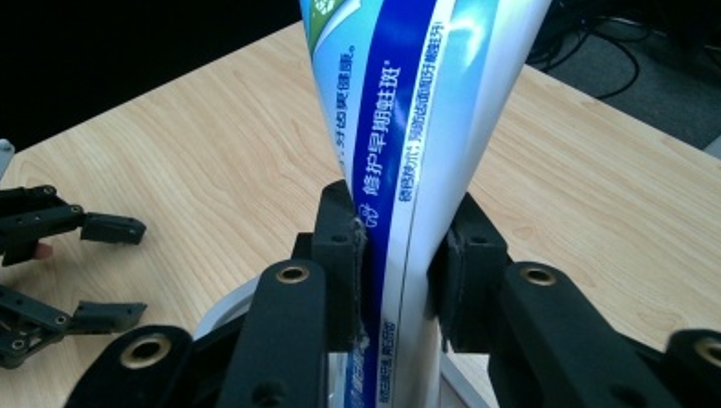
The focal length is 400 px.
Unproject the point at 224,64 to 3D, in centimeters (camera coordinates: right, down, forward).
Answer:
(-15.4, -15.7, 44.5)

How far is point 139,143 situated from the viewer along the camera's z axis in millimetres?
377

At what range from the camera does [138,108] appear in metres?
0.41

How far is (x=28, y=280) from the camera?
294mm

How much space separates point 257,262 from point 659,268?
285mm

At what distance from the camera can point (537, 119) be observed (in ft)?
1.21

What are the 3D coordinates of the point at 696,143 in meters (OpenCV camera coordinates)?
(0.999, -0.180, 1.173)

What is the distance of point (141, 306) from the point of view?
0.26m

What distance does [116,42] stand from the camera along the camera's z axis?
1.850ft

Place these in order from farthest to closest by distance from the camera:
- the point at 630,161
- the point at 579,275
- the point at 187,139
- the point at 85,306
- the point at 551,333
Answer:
the point at 187,139 → the point at 630,161 → the point at 579,275 → the point at 85,306 → the point at 551,333

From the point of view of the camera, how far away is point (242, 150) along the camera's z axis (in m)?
0.36

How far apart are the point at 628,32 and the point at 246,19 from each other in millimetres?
1561

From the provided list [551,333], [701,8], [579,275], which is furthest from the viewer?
[701,8]

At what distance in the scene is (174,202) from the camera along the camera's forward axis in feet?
1.09

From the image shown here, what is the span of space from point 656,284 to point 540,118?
0.17 m

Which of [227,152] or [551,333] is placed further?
[227,152]

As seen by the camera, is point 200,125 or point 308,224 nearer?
point 308,224

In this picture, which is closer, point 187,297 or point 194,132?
point 187,297

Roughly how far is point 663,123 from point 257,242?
55.30 inches

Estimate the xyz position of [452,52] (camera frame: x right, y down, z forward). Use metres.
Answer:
(0.015, -0.024, 0.062)

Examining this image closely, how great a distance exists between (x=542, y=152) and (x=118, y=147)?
1.278 feet

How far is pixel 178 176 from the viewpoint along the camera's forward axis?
0.35 meters

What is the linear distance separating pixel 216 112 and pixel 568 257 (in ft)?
1.11
